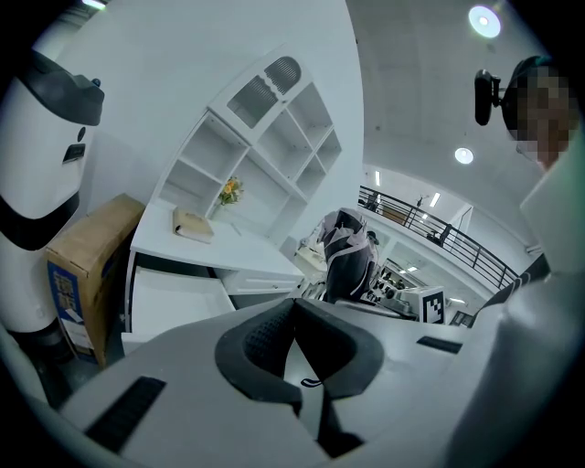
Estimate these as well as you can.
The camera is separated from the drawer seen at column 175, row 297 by 41.5 cm.
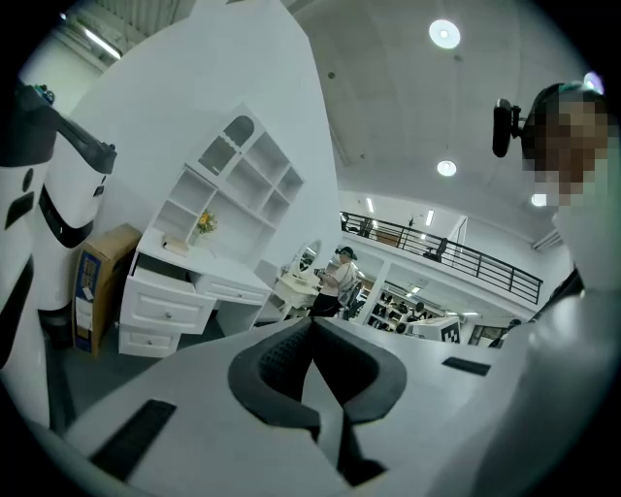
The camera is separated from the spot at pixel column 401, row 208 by 509.3 cm.
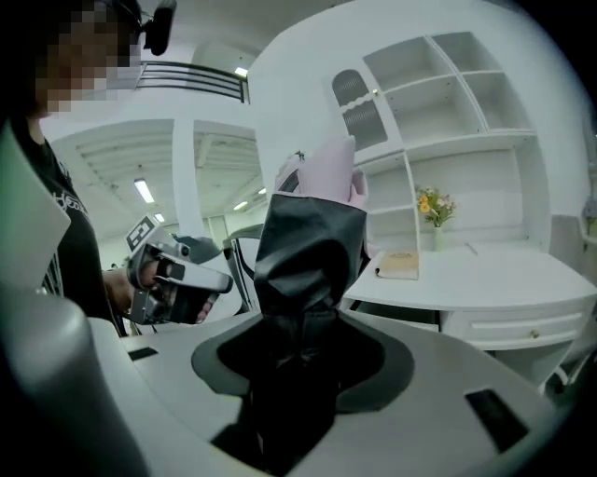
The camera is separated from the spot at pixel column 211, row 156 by 212.4 cm.
